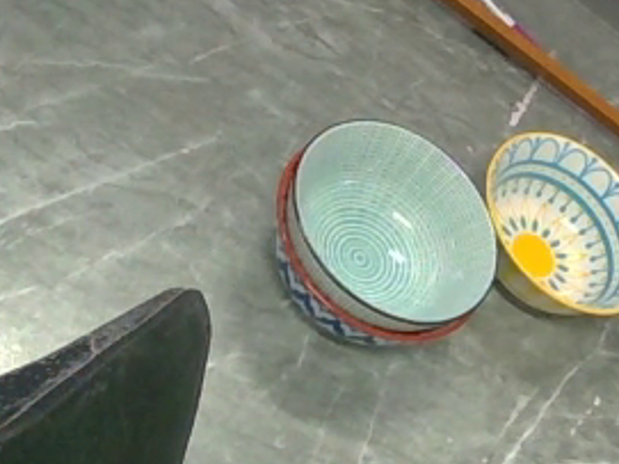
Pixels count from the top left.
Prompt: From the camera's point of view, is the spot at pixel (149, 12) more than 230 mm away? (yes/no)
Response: yes

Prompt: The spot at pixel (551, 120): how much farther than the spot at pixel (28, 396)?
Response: 527 mm

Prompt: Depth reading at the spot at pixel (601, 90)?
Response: 675 mm

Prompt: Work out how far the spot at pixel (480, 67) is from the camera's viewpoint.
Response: 626 mm

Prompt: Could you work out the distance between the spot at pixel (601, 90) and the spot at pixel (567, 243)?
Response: 180 mm

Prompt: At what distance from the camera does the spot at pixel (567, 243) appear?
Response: 556 mm

